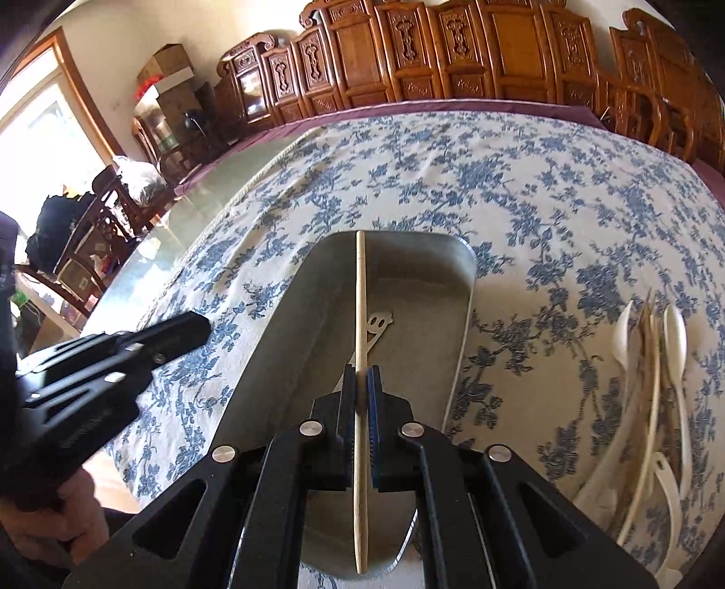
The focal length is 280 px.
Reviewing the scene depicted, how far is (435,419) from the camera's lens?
162 mm

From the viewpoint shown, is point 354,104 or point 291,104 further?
point 291,104

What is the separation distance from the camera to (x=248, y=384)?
0.533 feet

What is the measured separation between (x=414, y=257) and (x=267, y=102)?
1.640m

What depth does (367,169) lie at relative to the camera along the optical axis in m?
0.379

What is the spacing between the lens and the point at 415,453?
0.236ft

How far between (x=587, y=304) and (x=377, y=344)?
0.175 m

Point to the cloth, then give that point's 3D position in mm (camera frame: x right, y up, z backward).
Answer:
(226, 332), at (-139, -28, -265)

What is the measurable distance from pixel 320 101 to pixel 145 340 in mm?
1475

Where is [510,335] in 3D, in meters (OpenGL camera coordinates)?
(0.107, -0.022, -0.179)

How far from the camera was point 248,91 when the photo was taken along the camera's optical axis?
3.980 feet

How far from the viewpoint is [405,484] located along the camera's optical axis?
65mm

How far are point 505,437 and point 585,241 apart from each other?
0.202m

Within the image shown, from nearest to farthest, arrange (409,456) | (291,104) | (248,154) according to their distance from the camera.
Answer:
(409,456) → (248,154) → (291,104)

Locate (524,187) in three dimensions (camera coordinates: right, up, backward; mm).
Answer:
(194, 140, -267)

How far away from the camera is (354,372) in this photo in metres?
0.117

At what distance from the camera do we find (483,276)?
0.707 feet

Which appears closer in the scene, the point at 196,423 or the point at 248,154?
the point at 196,423
